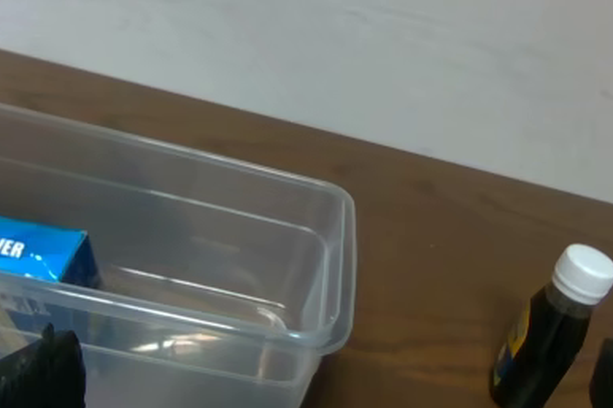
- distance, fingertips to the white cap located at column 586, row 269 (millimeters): 228
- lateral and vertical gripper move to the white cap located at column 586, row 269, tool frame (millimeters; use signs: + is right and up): [134, -84]
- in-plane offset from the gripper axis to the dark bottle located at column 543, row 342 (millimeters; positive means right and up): [118, -132]
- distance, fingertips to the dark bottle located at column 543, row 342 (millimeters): 239
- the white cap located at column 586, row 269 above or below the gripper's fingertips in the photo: above
